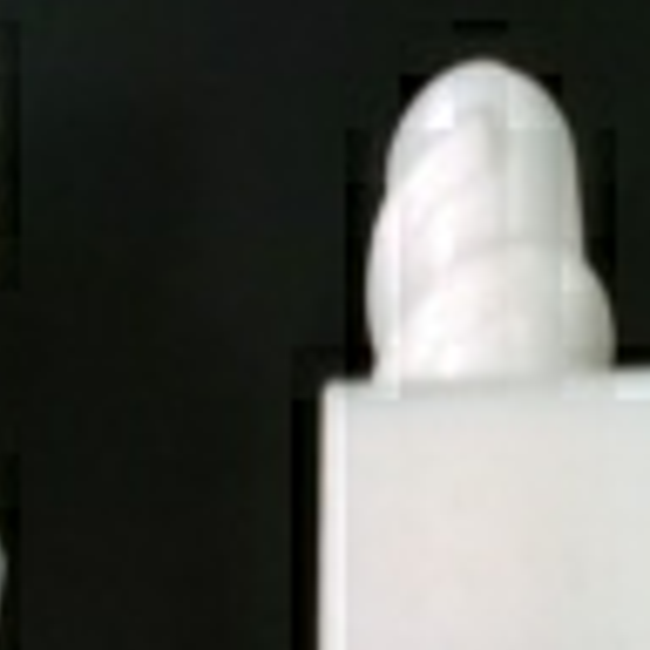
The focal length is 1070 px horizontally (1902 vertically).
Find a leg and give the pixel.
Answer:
(524,592)

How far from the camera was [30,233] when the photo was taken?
0.423ft

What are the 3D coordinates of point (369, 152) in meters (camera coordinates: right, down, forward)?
(0.005, -0.012, 0.130)

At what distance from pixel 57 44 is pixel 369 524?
75mm

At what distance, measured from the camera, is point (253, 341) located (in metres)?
0.121

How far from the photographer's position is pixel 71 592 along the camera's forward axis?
11.2cm

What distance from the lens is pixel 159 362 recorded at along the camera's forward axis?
12.1 centimetres

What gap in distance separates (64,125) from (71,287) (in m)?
0.014

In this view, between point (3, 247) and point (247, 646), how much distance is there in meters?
0.042

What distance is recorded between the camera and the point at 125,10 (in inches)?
5.53

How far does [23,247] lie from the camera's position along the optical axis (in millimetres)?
128

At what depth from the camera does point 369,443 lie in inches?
3.20

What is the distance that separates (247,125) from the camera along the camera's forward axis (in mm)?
132

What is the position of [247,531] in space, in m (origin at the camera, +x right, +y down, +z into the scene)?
(-0.008, 0.012, 0.113)

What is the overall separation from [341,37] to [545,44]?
26 millimetres
